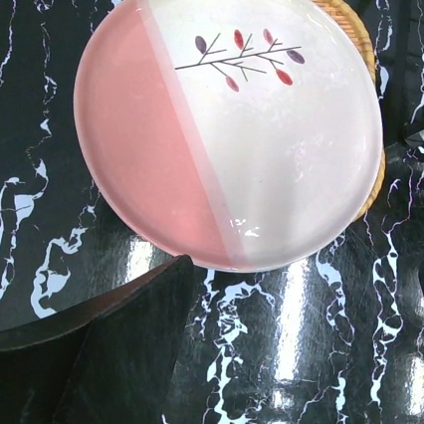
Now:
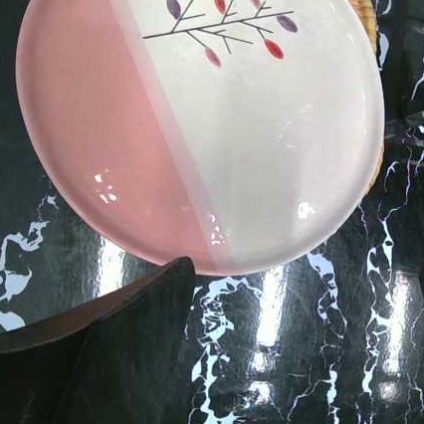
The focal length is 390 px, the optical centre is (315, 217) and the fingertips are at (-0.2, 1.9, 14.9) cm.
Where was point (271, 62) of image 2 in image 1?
[281, 88]
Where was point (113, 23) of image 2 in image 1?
[151, 57]
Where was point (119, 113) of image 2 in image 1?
[153, 130]
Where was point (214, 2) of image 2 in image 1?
[234, 40]
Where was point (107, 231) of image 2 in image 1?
[140, 229]
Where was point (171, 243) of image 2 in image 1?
[192, 240]
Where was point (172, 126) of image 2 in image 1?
[196, 140]
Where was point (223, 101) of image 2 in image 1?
[240, 120]
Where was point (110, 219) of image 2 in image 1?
[143, 218]
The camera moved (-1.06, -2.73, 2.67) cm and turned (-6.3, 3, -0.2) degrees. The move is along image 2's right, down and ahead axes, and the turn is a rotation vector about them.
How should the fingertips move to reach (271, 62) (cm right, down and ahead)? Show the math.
Same point in image 1: (281, 88)
Lens distortion: small
With the camera's turn undone = (281, 88) rotated by (6.3, -3, 0.2) degrees = (259, 37)
Parallax in y = 37 − 62 = -25 px
Pixels from centre = 37 − 217 = -180 px
Depth = (focal length × move down − pixels from centre × move ahead) ÷ parallax = (390 × (-2.73) − (-180) × 2.67) ÷ (-25) = (-1064.7 − (-480.6)) ÷ (-25) = -584.1 ÷ (-25) = 23.4 cm
Right of the camera = (x − centre x) × depth ÷ focal length = (271 − 315) × 23.4 ÷ 390 = -2.6 cm
Down from the camera = (y − centre y) × depth ÷ focal length = (62 − 217) × 23.4 ÷ 390 = -9.3 cm
Offset = (right, down, depth) − fingertips = (-2.6, -9.3, 23.4) − (-0.2, 1.9, 14.9) = (-2.4, -11.2, 8.5) cm
Would the fingertips close on that exact spot? no
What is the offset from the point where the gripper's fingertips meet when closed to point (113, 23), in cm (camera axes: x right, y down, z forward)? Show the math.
Same point in image 1: (151, 57)
Lens distortion: small
With the camera's turn undone = (151, 57) rotated by (6.3, -3, 0.2) degrees = (117, -1)
Parallax in y = -1 − 23 = -24 px
Pixels from centre = -1 − 217 = -218 px
Depth = (focal length × move down − pixels from centre × move ahead) ÷ parallax = (390 × (-2.73) − (-218) × 2.67) ÷ (-24) = (-1064.7 − (-582.06)) ÷ (-24) = -482.64 ÷ (-24) = 20.1 cm
Right of the camera ≈ -10.5 cm
Down from the camera ≈ -10.2 cm
Offset = (right, down, depth) − fingertips = (-10.5, -10.2, 20.1) − (-0.2, 1.9, 14.9) = (-10.3, -12.1, 5.2) cm
Would the fingertips close on that exact spot? no
